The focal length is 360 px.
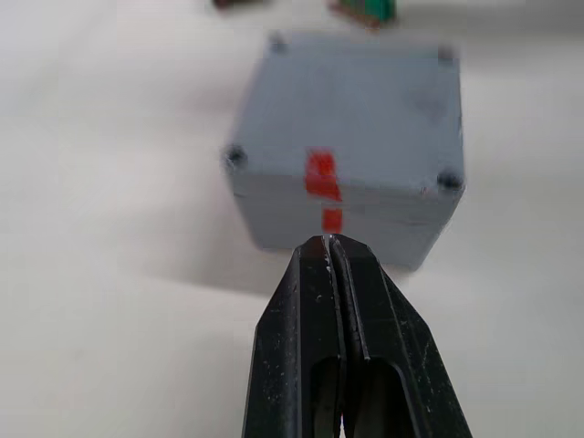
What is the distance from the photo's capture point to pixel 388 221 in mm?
124

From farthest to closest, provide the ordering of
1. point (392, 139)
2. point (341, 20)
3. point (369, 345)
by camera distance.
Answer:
1. point (341, 20)
2. point (392, 139)
3. point (369, 345)

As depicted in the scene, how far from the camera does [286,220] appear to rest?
135 mm

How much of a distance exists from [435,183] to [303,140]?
1.77 inches

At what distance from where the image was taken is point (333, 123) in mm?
125

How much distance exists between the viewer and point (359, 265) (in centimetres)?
7.4

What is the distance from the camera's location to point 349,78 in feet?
0.448

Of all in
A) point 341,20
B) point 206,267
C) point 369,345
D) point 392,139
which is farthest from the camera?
point 341,20

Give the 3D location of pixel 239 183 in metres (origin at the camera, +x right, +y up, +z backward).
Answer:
(-0.019, 0.012, -0.120)

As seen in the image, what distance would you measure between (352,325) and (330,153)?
0.224ft

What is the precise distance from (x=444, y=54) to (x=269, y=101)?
0.072 metres

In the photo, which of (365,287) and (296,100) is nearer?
(365,287)

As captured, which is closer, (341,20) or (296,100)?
(296,100)

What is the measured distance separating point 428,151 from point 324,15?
7.51 inches

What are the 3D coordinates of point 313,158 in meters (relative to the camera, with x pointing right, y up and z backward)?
(0.006, 0.020, -0.116)

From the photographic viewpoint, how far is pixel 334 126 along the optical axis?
0.125m

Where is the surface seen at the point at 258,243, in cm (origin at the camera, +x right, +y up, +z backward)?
(-1.6, -1.0, -15.5)

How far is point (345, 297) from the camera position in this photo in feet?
0.224

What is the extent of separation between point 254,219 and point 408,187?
5.9cm

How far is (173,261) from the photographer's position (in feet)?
0.527

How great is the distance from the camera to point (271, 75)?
0.138m

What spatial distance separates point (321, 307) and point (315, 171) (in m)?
0.058

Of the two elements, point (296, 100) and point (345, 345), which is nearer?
point (345, 345)
